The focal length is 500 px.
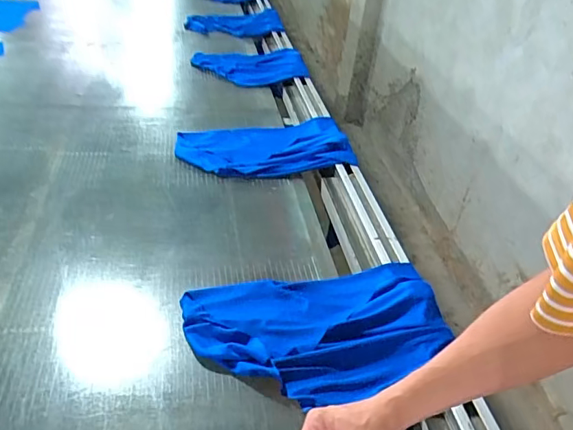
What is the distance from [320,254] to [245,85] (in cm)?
70.5

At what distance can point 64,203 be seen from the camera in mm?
955

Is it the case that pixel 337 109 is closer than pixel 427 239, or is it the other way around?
pixel 427 239

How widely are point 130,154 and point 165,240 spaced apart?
294 millimetres

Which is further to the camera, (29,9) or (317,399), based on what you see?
(29,9)

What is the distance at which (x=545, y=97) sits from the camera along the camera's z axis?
4.984 feet

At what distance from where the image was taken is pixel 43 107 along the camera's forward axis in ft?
4.018

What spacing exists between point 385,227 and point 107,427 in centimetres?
58.8

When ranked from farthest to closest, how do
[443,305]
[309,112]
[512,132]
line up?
[443,305] > [512,132] > [309,112]

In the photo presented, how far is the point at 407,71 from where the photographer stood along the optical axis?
2.262 metres

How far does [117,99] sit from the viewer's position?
4.398 feet

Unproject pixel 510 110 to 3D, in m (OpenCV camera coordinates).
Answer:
(0.753, -0.353, 1.683)

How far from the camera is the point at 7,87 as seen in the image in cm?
127.5

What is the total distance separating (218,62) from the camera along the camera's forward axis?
57.94 inches

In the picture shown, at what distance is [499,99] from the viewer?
1755 millimetres

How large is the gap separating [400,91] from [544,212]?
99.7 centimetres

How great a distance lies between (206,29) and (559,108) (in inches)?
45.98

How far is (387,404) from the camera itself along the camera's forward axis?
1.713 feet

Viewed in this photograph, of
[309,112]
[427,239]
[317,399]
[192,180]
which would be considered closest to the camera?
[317,399]

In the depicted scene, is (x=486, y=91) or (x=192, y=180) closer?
(x=192, y=180)

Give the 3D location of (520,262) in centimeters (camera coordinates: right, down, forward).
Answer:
(76.6, 15.4, 163.7)

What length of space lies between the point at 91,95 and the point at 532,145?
132.1cm

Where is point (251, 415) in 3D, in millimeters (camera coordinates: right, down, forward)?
(-46, 259, 645)
